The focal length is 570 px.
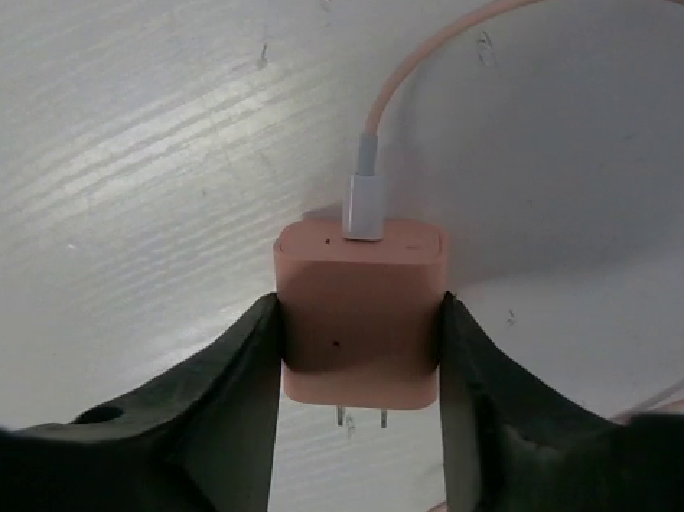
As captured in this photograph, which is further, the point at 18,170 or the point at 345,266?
the point at 18,170

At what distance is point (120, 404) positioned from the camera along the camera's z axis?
83mm

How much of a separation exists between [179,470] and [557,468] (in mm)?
44

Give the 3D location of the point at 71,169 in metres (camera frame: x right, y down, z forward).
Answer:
(-0.071, -0.023, 0.153)

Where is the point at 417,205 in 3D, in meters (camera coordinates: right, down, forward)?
(0.020, -0.013, 0.146)

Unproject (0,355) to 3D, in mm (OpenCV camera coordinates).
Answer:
(-104, 30, 181)

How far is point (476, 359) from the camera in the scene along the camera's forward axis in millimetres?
98

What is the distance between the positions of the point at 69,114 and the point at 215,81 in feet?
0.13

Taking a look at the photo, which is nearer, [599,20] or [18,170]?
[599,20]

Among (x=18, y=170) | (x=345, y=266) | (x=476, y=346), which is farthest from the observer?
(x=18, y=170)

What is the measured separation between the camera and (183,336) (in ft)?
0.56

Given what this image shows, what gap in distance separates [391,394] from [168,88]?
3.70 inches

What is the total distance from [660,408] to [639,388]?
0.01 metres

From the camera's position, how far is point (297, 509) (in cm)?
19.3

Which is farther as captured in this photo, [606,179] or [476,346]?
[606,179]

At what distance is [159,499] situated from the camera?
64mm

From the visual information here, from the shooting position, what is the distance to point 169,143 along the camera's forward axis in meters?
0.15

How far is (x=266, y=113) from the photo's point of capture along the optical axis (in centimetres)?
14.1

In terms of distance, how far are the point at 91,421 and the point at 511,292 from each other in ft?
0.37

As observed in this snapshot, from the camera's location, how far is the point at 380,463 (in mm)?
181

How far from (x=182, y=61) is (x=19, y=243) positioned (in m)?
0.07

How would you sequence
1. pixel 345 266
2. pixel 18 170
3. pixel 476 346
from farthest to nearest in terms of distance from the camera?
1. pixel 18 170
2. pixel 345 266
3. pixel 476 346

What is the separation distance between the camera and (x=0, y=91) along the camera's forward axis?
0.483ft
